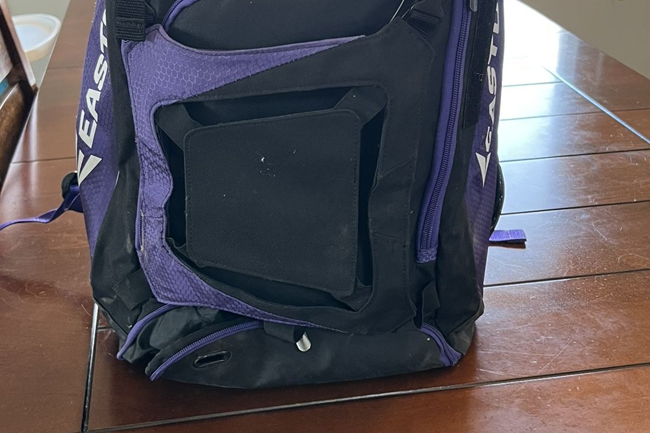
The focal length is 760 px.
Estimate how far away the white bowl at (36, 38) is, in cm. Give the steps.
Endpoints: (30, 13), (30, 62)
Real size: about 12.5 cm
Size in pixels = 62 - 13 = 49 px
Distance = focal length * real size / size in pixels = 760 * 12.5 / 49 = 193.9 cm
